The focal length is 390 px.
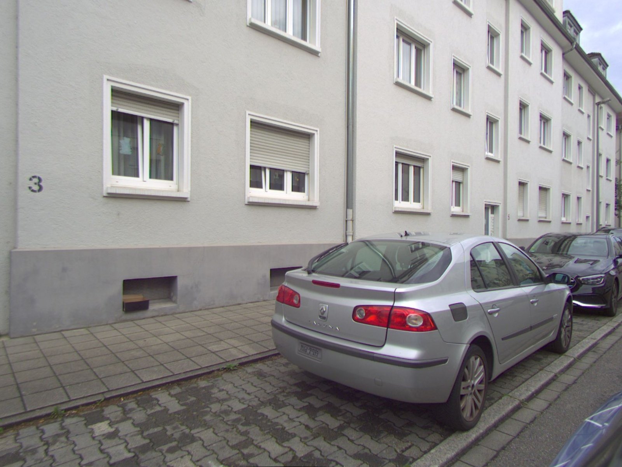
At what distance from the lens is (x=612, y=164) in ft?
95.2

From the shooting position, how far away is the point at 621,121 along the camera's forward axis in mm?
34885

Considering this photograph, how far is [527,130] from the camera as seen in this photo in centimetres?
1641

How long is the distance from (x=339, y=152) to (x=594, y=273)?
5.09 metres

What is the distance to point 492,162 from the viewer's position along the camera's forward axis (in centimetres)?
1411

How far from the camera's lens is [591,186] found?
24479 millimetres

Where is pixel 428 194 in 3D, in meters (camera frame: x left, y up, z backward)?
(-3.24, 1.04, -10.95)

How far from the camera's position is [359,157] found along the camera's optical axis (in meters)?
8.70

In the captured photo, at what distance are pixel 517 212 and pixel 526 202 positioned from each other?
1.43 metres

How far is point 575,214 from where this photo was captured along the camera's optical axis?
21.9 m

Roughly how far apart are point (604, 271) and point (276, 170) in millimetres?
6060

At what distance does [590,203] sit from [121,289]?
90.7 ft

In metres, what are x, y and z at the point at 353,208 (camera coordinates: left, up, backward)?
(-0.95, 0.53, -8.72)

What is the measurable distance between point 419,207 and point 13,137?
8729 millimetres

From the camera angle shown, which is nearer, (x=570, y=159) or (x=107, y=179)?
(x=107, y=179)

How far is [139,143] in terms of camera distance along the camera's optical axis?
19.0 ft

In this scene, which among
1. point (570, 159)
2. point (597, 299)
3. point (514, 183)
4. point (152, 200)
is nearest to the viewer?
point (152, 200)

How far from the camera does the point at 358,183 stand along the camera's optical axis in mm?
8729

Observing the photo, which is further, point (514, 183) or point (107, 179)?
point (514, 183)

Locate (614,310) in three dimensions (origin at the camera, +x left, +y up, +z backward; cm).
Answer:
(-526, -128, -707)

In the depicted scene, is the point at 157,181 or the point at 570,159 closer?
the point at 157,181

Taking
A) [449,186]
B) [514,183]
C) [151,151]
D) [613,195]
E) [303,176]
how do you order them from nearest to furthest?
[151,151], [303,176], [449,186], [514,183], [613,195]

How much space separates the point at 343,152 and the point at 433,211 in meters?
3.77
